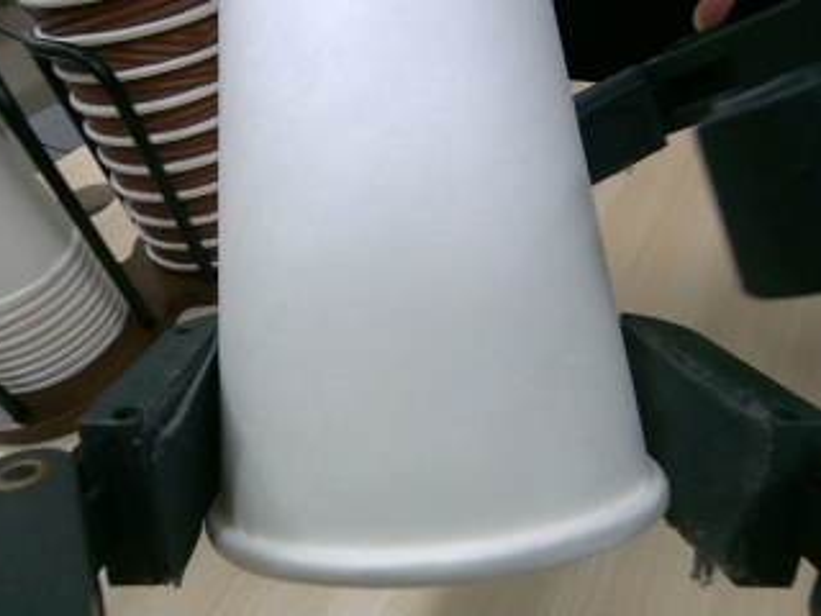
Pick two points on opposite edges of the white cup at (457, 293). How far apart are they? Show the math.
Physical size ≈ 5.3 cm
Endpoints: (221, 293), (609, 293)
Apparent size = 609 - 221 = 388 px
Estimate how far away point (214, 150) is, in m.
0.243
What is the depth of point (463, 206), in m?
0.065
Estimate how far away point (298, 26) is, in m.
0.068
